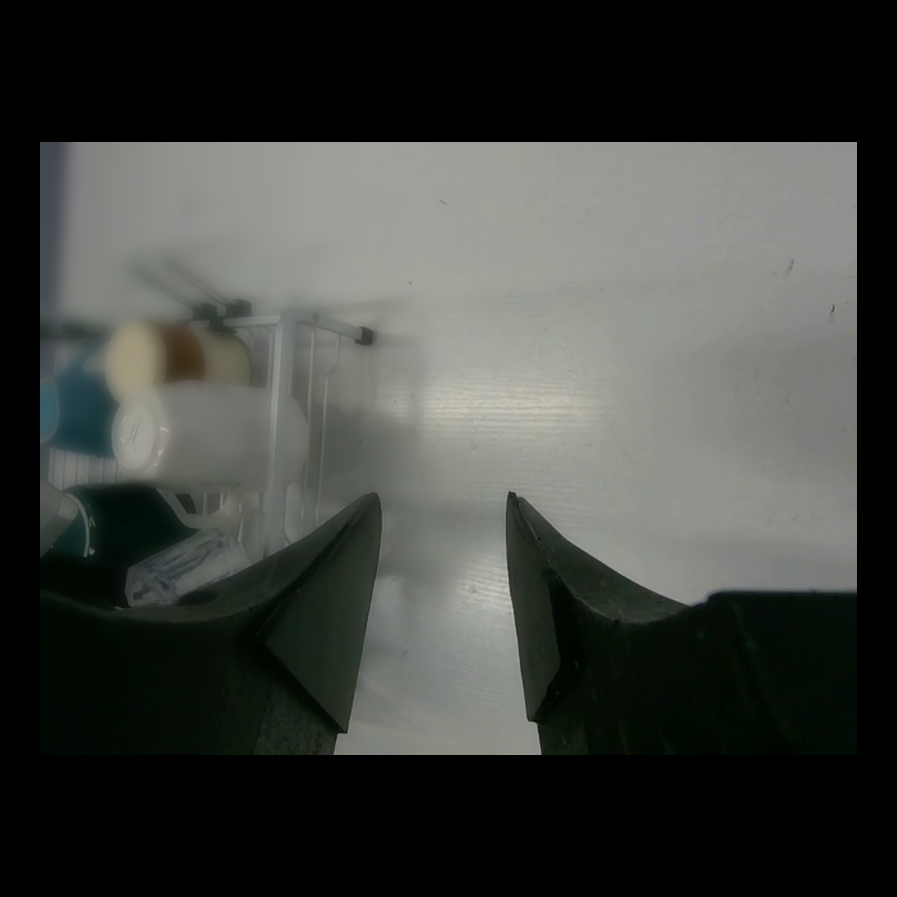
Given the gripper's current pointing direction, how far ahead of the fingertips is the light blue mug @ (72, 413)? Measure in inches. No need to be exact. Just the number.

7

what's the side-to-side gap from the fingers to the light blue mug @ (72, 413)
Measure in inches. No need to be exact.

11 left

